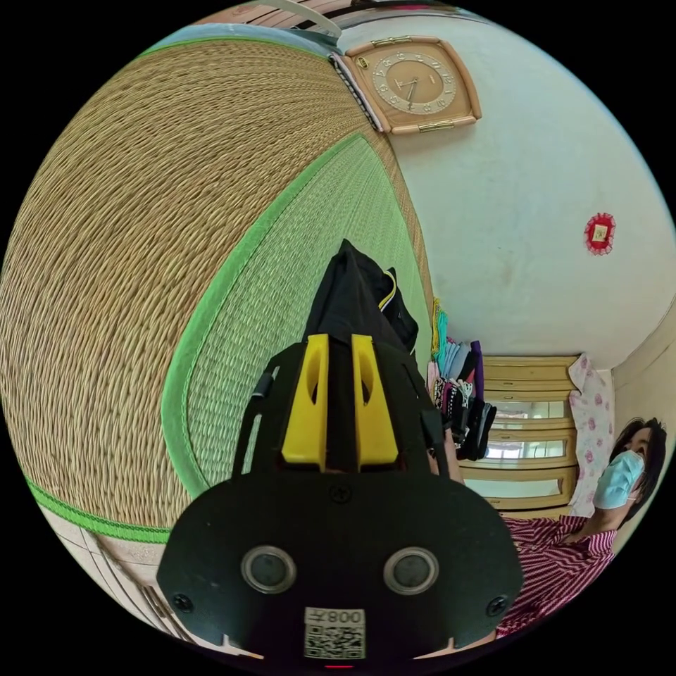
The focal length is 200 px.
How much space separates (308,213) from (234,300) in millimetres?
104

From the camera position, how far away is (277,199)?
0.114 meters

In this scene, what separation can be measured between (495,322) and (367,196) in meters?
1.203

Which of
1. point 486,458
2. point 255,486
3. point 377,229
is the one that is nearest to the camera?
point 255,486

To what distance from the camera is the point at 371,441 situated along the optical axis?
2.58 inches

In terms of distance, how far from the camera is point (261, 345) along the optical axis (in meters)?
0.111

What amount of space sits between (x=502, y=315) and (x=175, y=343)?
1.359 m

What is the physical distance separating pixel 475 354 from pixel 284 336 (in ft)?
4.450

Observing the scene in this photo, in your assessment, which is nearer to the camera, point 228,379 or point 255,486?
point 255,486

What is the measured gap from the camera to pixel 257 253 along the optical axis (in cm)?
10.6

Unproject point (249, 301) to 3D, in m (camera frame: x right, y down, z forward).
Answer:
(-0.051, -0.025, 0.104)

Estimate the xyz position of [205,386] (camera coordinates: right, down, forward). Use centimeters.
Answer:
(-6.4, 2.0, 8.0)

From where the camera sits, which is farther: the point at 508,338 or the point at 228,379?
the point at 508,338

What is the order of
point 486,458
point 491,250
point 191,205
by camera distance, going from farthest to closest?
1. point 486,458
2. point 491,250
3. point 191,205

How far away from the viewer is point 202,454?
0.237ft

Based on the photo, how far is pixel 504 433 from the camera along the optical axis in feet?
3.422

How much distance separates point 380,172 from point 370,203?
5.76 inches

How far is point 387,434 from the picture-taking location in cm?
6.7

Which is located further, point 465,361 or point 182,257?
point 465,361

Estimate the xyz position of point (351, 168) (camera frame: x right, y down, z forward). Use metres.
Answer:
(0.017, -0.246, 0.211)

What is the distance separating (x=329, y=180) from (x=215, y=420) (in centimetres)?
23.3

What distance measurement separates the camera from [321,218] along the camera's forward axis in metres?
0.160

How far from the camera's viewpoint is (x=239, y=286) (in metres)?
0.098
